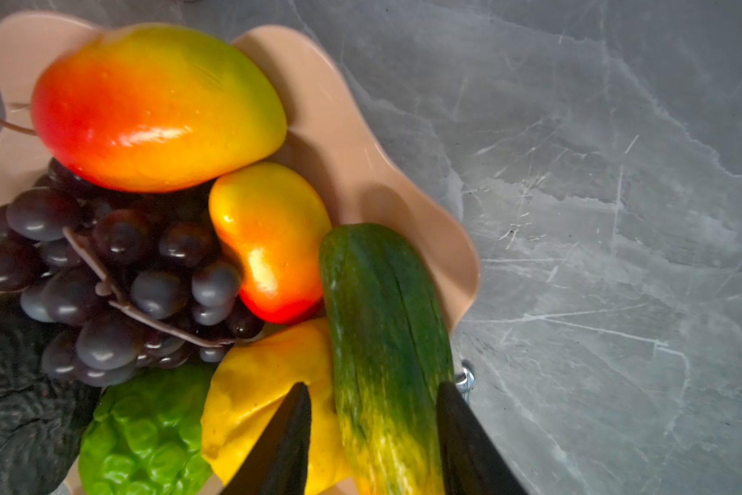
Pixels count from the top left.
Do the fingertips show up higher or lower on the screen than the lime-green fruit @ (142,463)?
Higher.
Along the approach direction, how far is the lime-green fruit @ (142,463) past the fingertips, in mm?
11mm.
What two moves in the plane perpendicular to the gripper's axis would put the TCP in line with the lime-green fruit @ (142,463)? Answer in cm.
10.2cm to the left, 5.5cm down.
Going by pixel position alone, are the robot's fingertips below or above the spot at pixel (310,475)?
Above.
